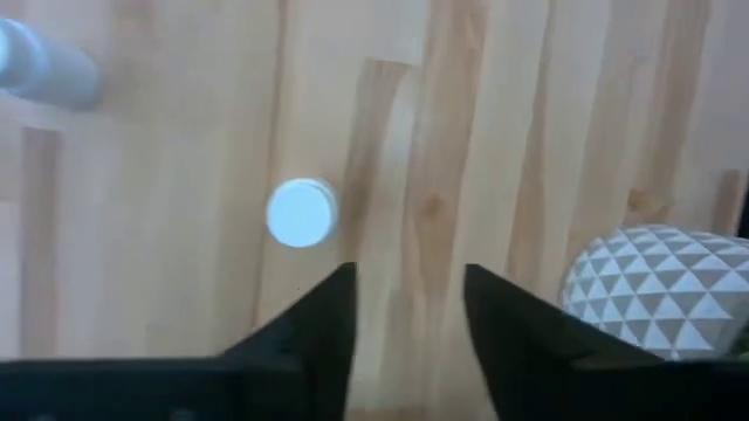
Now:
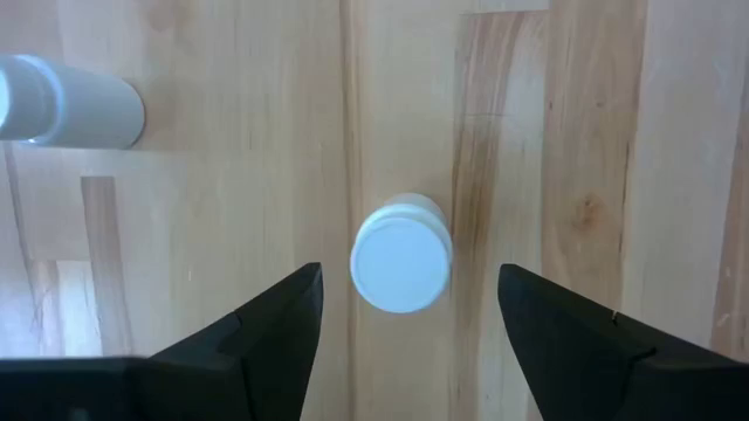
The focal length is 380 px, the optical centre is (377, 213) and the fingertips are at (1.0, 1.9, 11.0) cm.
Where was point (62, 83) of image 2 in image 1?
[43, 49]
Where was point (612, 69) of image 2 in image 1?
[456, 112]
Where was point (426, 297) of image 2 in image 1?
[316, 238]
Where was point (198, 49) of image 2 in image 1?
[157, 41]
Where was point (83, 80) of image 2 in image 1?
[56, 48]
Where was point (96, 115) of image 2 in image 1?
[63, 78]
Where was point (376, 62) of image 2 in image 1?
[301, 78]
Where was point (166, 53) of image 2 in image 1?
[128, 38]
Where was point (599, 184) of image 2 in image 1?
[442, 188]
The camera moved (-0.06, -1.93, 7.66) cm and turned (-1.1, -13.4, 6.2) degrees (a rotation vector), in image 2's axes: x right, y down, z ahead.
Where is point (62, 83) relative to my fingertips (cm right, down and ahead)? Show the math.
In image 1: (43, 49)
Lens distortion: small
Without the rotation = (43, 49) rotated by (1.1, 13.4, -6.2) degrees = (161, 94)
Disparity in x = 161 - 62 = 99 px
Pixels from centre = 161 - 377 = -216 px
Depth = (focal length * move right - pixels from centre * move ahead) / disparity = (380 * (-0.06) - (-216) * 7.66) / 99 = (-22.8 - (-1654.56)) / 99 = 1631.76 / 99 = 16.5 cm
Right of the camera ~ -13.9 cm
Down from the camera ~ -5.7 cm
From the fingertips = (right, down, depth) - fingertips = (-13.9, -5.7, 16.5) - (1.0, 1.9, 11.0) = (-14.9, -7.6, 5.5) cm
Would closing now pinch that exact spot? no
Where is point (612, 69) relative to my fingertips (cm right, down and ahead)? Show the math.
In image 1: (456, 112)
Lens distortion: small
Without the rotation = (456, 112) rotated by (1.1, 13.4, -6.2) degrees = (543, 82)
Disparity in x = 543 - 612 = -69 px
Pixels from centre = 543 - 377 = 166 px
Depth = (focal length * move right - pixels from centre * move ahead) / disparity = (380 * (-0.06) - 166 * 7.66) / (-69) = (-22.8 - 1271.56) / (-69) = -1294.36 / (-69) = 18.8 cm
Right of the camera ~ 11.8 cm
Down from the camera ~ -7.2 cm
From the fingertips = (right, down, depth) - fingertips = (11.8, -7.2, 18.8) - (1.0, 1.9, 11.0) = (10.8, -9.1, 7.8) cm
Would closing now pinch that exact spot? no
